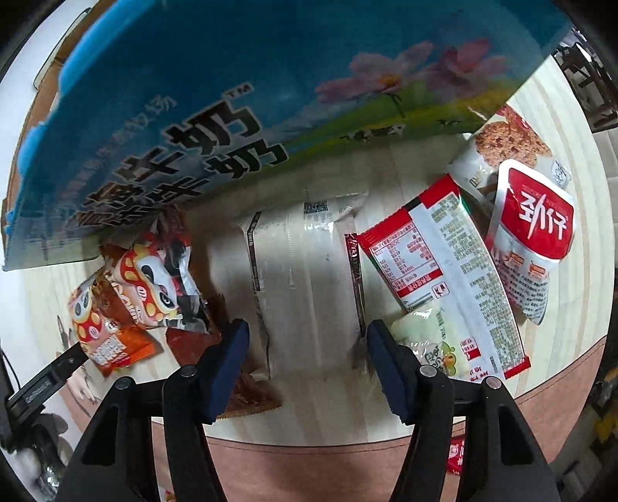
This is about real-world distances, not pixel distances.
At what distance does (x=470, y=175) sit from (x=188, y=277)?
0.171 metres

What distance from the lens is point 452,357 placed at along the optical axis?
0.379 feet

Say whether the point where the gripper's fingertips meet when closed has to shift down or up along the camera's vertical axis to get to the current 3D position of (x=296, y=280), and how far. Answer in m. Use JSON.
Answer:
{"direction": "up", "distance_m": 0.027}

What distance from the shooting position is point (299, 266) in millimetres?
116

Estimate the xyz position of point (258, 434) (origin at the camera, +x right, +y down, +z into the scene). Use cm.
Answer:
(-3.9, 13.5, 14.6)

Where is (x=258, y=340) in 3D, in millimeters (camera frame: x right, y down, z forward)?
(-29, 45, 128)

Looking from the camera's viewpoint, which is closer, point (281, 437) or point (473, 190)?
point (473, 190)

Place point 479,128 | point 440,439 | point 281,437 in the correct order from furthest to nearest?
point 281,437 > point 479,128 > point 440,439

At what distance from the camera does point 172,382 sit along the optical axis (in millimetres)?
61

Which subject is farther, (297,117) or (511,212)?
(511,212)

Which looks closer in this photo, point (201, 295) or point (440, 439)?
point (440, 439)

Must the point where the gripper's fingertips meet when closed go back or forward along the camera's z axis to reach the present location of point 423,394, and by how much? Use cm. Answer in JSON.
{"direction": "back", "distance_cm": 6.9}

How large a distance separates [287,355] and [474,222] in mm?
128

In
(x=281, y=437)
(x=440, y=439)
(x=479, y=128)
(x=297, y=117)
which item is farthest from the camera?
(x=281, y=437)

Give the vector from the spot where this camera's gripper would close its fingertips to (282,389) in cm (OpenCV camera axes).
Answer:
(-1.8, 4.6, 0.8)

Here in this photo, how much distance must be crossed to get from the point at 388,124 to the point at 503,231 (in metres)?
0.089

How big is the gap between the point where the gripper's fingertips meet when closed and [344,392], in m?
0.050

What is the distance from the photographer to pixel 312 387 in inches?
5.25

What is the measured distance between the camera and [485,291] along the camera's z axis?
10.9 cm

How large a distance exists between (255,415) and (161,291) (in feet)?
0.357

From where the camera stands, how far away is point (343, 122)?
8.5cm

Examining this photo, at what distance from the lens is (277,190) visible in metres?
0.125

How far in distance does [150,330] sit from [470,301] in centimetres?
22.3

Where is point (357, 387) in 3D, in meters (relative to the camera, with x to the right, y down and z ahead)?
(0.029, 0.077, 0.129)

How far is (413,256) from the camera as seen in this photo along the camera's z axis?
0.116 m

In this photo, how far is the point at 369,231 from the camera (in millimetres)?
119

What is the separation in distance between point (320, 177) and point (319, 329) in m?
0.079
